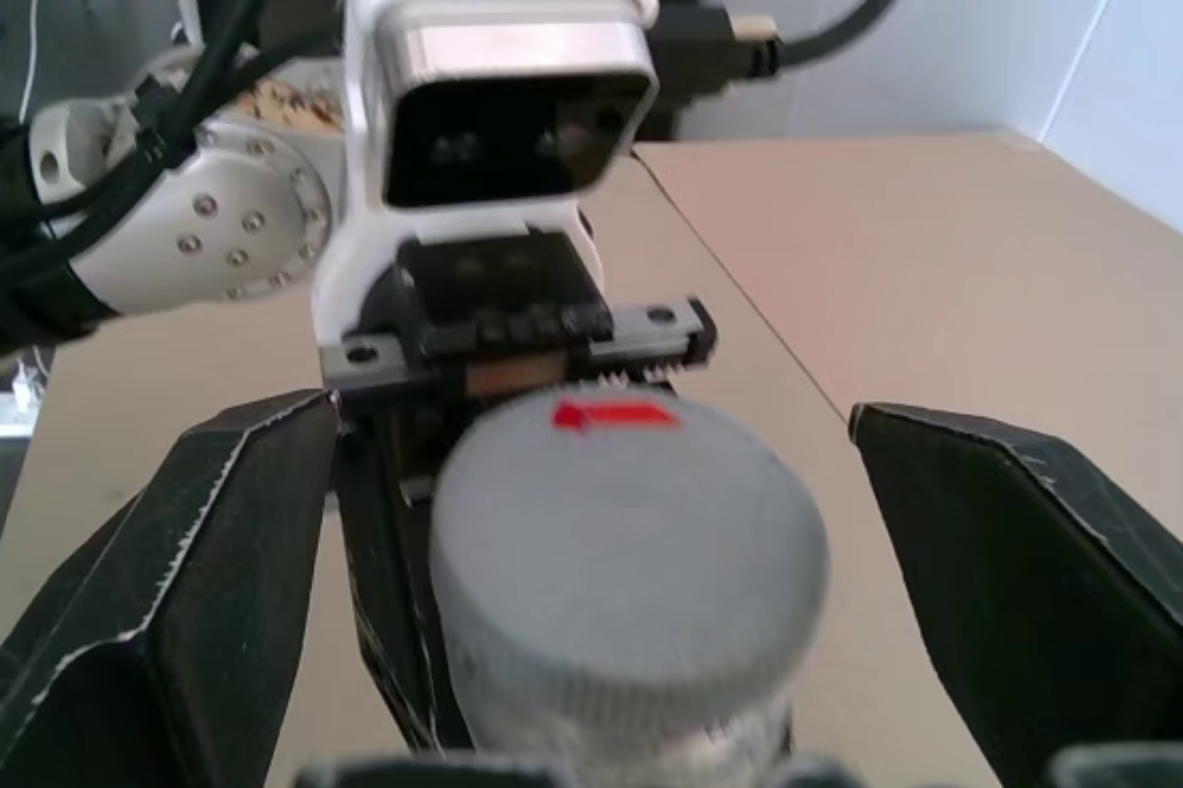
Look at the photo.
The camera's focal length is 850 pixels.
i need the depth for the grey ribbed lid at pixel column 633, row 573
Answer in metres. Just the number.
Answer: 0.096
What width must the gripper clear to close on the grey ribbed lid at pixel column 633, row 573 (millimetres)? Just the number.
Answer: 47
